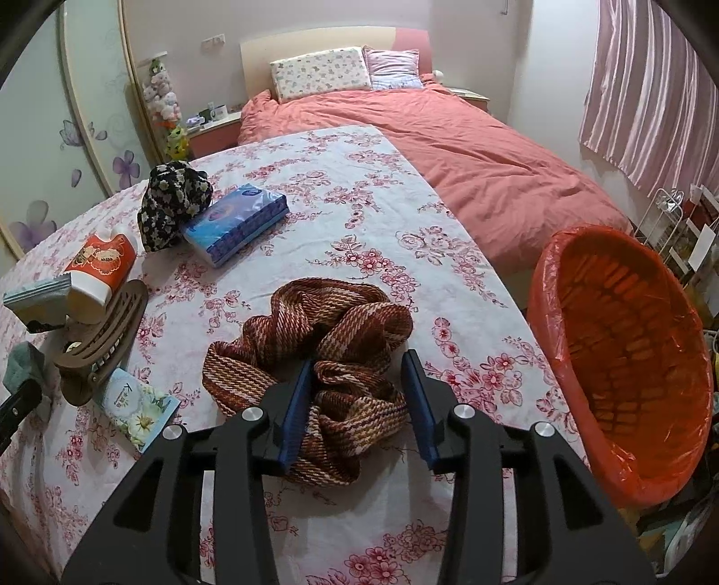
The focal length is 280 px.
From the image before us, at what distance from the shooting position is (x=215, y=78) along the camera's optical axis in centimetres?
139.1

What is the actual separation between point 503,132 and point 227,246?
1.43m

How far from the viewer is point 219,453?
0.06 meters

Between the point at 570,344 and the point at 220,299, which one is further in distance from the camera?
the point at 570,344

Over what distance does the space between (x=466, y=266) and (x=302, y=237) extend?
0.11 m

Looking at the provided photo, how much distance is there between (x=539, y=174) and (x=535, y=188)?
0.17 meters

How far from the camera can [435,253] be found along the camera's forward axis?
17.4cm

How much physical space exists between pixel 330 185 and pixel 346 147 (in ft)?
0.30

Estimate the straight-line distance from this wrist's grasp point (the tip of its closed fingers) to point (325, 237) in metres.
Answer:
0.10

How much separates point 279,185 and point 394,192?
10.6 cm

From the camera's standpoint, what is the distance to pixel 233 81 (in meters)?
1.46

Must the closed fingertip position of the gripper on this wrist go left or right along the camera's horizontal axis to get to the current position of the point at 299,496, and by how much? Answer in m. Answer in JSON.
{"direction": "left", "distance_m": 0.026}

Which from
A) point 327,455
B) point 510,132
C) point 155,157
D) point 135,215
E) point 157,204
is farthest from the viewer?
point 155,157

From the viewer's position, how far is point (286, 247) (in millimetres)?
183

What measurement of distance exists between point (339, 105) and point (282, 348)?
65.26 inches

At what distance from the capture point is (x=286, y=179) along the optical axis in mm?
245

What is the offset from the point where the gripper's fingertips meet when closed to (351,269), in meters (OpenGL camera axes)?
(-0.006, 0.051, -0.038)

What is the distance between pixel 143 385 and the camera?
0.11 metres

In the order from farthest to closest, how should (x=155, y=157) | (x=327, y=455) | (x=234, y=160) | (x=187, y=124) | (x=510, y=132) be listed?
1. (x=155, y=157)
2. (x=187, y=124)
3. (x=510, y=132)
4. (x=234, y=160)
5. (x=327, y=455)

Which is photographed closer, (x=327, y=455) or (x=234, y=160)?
(x=327, y=455)

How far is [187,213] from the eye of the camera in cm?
17.3

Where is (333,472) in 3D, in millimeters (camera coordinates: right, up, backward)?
(-9, -64, -85)

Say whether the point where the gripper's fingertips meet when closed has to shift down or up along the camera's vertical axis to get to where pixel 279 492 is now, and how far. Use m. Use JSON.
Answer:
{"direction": "down", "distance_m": 0.047}

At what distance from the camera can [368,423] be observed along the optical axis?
9.1 centimetres

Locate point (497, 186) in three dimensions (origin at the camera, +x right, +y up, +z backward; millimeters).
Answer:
(401, 311, -696)

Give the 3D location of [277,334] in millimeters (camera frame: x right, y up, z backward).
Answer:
(-33, -17, -109)

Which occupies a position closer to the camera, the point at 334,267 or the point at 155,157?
the point at 334,267
